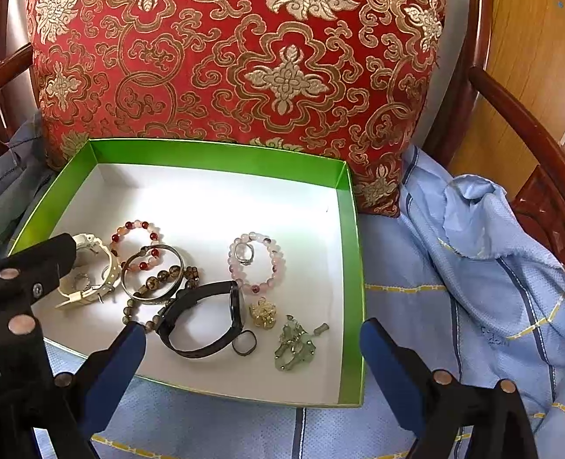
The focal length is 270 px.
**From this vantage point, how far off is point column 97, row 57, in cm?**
~15.9 cm.

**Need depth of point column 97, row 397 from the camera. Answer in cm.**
~5.4 cm.

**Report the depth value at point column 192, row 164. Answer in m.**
~0.255 m.

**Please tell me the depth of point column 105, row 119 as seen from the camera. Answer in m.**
~0.207 m.

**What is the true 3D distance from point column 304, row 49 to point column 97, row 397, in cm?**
~22.7 cm.

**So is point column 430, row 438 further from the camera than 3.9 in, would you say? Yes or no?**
No.

